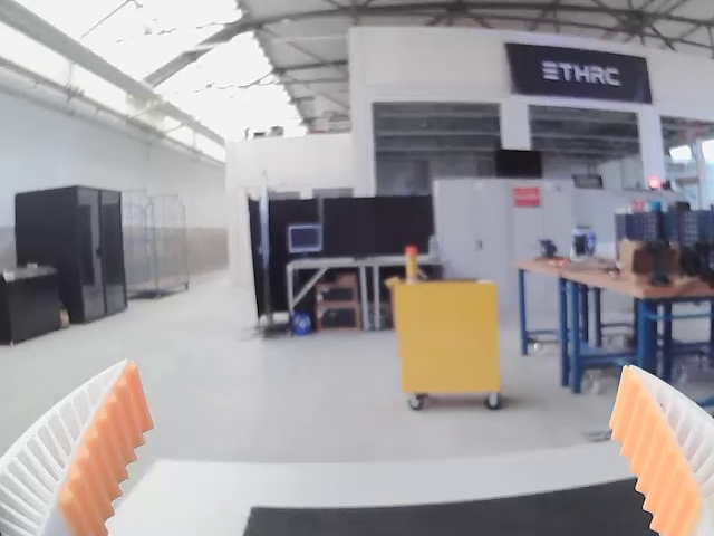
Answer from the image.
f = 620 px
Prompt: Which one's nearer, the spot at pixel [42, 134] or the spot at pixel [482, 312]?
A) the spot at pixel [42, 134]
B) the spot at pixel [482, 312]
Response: B) the spot at pixel [482, 312]

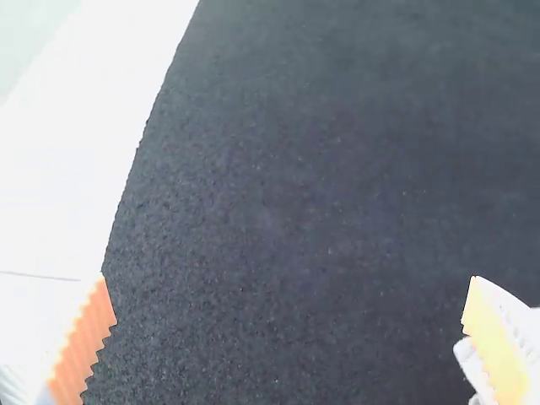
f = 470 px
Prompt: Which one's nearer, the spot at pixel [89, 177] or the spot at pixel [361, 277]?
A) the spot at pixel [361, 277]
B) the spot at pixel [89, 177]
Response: A) the spot at pixel [361, 277]

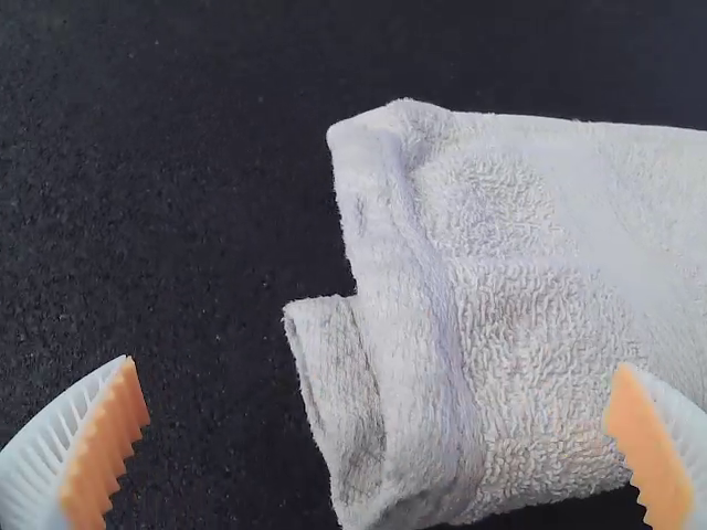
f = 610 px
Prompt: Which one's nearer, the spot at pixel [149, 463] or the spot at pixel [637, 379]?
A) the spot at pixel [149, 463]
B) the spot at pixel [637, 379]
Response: B) the spot at pixel [637, 379]

